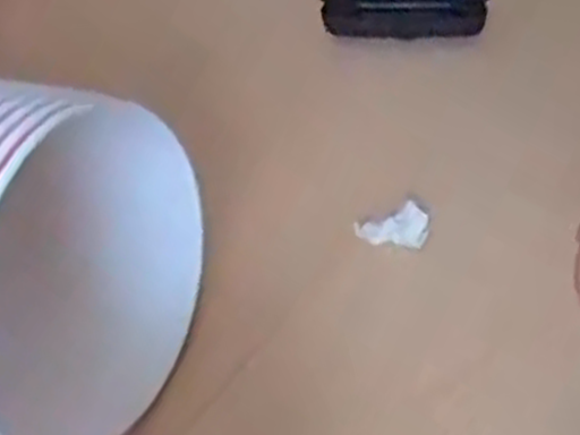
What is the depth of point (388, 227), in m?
0.516
